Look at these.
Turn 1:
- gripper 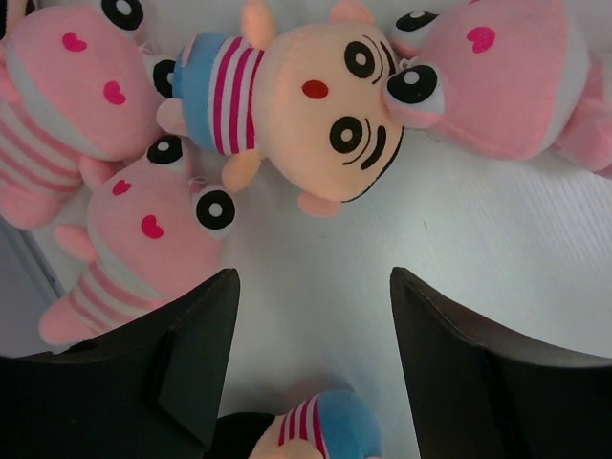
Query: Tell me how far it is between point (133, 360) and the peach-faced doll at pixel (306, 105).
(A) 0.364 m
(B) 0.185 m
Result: B
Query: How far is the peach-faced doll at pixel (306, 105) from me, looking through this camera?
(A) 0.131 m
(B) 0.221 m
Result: B
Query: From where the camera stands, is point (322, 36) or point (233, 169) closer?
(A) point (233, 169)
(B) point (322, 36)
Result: B
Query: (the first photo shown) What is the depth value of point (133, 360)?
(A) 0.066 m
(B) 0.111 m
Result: A
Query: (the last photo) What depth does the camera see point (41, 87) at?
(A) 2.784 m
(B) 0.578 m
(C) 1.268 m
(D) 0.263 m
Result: D
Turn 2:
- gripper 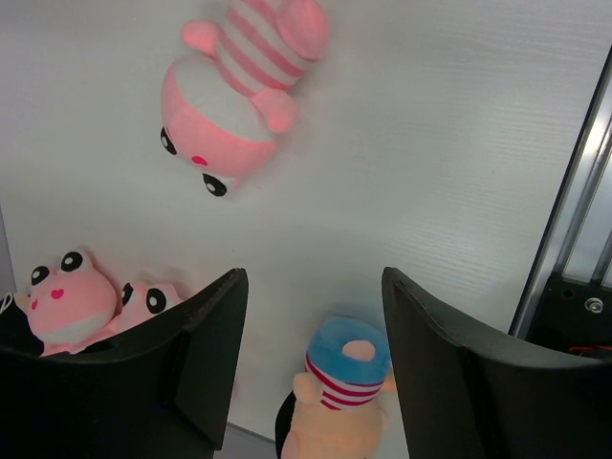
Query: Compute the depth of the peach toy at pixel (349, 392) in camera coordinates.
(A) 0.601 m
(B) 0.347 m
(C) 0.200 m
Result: B
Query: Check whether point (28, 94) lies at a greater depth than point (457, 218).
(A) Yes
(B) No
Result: A
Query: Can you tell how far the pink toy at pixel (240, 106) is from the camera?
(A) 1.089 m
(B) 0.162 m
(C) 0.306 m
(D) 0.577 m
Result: C
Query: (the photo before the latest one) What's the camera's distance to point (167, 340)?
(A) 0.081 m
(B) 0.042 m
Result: A
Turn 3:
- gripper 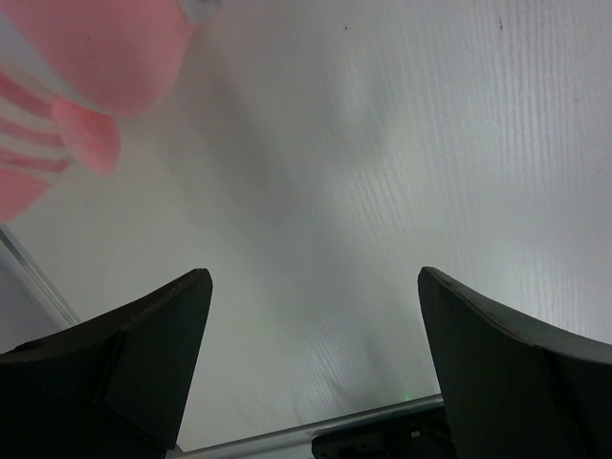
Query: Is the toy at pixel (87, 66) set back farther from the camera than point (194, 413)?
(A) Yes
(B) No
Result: B
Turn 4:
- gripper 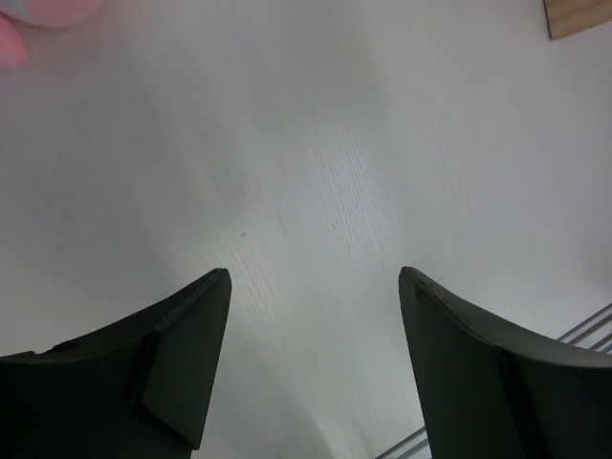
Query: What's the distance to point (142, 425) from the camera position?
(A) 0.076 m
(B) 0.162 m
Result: A
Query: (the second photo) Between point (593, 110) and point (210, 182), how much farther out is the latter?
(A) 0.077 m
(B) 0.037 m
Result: A
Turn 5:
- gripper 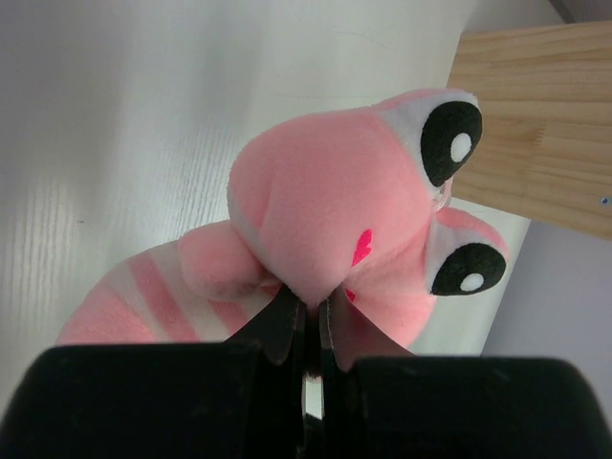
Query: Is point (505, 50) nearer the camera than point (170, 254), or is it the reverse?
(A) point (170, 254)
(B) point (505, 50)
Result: A
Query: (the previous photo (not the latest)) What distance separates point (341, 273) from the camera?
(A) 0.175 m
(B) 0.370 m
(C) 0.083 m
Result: B
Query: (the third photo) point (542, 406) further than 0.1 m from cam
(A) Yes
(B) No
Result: B
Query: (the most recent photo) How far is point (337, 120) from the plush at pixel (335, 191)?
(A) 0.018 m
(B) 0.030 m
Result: B
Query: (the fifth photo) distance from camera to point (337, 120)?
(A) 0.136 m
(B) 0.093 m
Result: A
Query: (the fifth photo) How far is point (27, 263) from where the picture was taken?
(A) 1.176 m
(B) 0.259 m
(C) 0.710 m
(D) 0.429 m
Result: B
